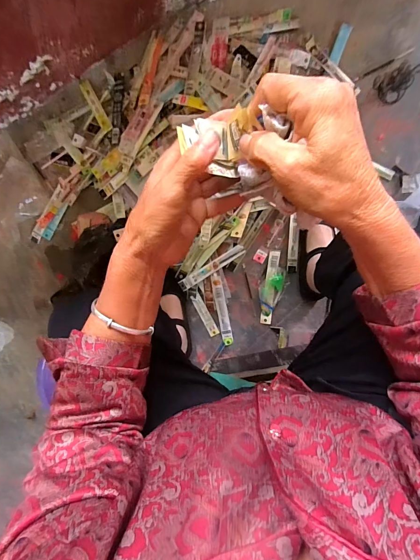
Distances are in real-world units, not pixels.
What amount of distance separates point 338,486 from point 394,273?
6.07 inches

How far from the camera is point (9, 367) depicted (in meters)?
0.816

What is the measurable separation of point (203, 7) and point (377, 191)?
2.640 feet

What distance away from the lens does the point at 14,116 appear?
31.68 inches

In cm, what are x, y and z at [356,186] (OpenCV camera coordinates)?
(9.2, -5.7, 19.7)

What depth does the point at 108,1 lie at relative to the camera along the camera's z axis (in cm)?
66.8

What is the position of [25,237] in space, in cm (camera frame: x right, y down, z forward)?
(-48.1, -10.2, 80.2)

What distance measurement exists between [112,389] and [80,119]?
2.464ft

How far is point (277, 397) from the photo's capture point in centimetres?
28.6

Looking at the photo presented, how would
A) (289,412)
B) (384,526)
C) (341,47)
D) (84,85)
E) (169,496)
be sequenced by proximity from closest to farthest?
(384,526) < (169,496) < (289,412) < (341,47) < (84,85)

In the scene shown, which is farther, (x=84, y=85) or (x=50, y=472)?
(x=84, y=85)

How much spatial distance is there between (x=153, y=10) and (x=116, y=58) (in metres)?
0.129

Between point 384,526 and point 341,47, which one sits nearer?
point 384,526

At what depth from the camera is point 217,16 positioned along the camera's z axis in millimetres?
737

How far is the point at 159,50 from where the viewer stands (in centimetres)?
76.0

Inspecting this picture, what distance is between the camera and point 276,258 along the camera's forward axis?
2.399ft

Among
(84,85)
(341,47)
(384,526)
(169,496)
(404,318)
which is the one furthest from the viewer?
(84,85)

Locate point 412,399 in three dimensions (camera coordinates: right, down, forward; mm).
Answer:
(177, 106, 252)

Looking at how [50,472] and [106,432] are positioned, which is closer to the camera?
[50,472]

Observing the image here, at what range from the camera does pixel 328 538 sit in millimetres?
127

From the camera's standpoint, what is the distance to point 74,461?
23.0 cm

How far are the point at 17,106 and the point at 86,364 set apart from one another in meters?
0.793

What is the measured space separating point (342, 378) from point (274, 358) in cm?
28.5
